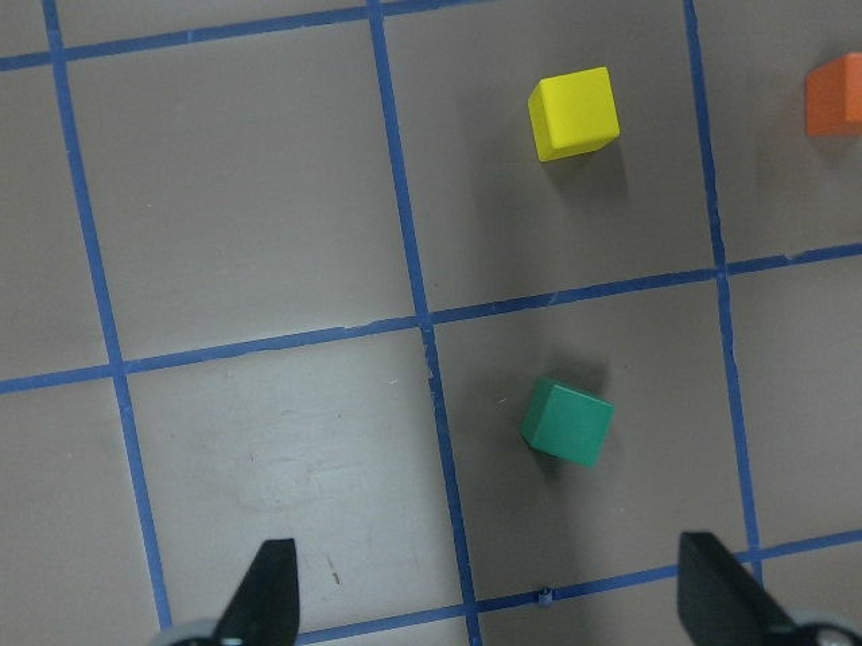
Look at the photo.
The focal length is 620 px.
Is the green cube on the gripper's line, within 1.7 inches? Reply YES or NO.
NO

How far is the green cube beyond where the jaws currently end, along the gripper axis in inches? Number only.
11.2

